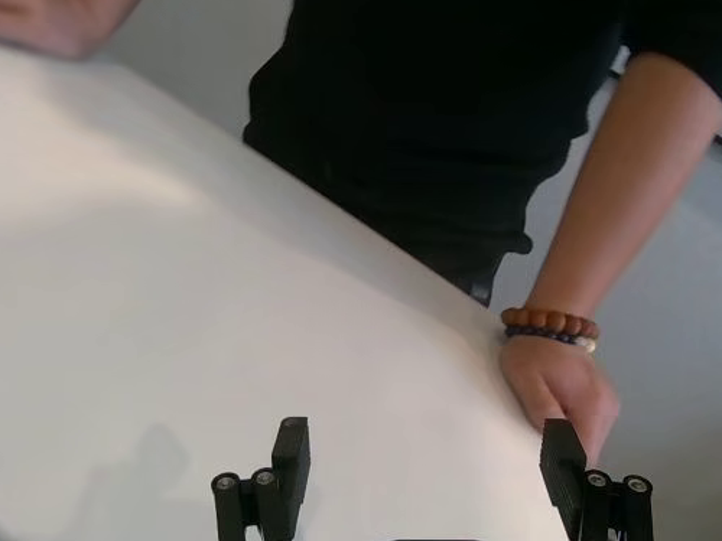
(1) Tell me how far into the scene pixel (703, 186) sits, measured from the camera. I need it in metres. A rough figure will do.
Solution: 1.13 m.
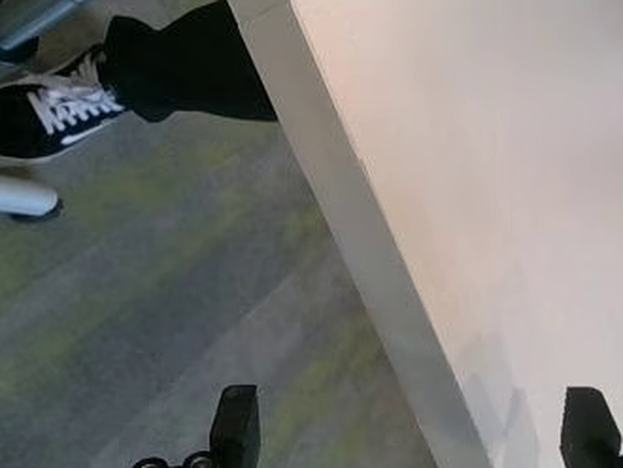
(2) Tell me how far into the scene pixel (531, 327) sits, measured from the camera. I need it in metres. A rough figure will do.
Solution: 0.21 m.
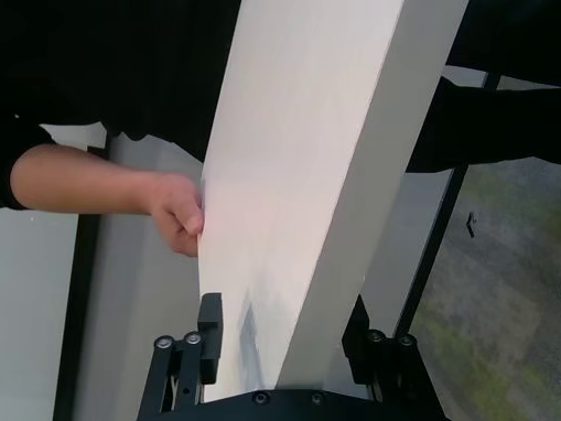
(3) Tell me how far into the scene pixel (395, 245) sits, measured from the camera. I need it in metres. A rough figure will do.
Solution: 1.35 m.
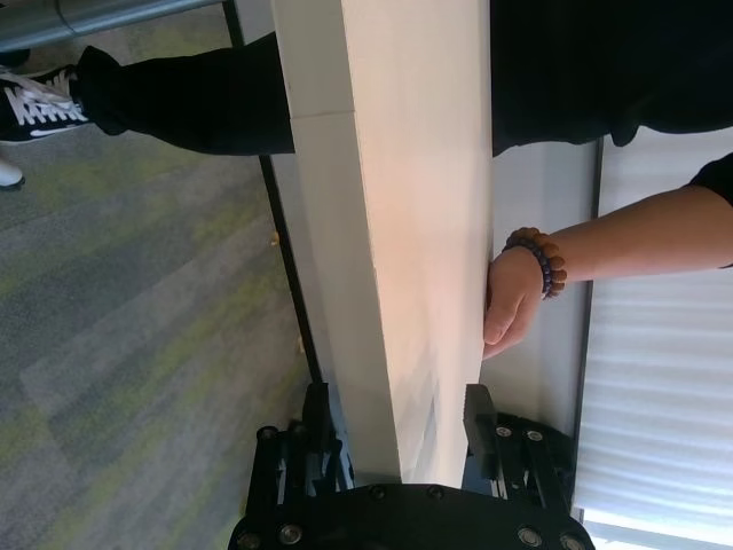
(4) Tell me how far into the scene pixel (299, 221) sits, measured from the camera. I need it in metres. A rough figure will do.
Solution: 1.52 m.
